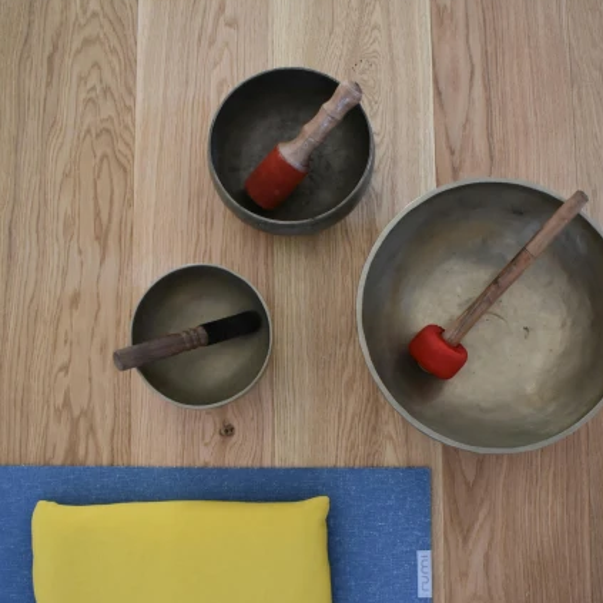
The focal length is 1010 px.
the yellow fabric pillow at (181, 583)–the surface at (332, 378) distance (feet) = 1
the wooden mallet at (449, 338) observed depth (feet) = 4
depth reading for the yellow fabric pillow (feet) = 4
the surface at (127, 263) camera depth (feet) = 4
camera-to-surface at (33, 515) distance (feet) = 4
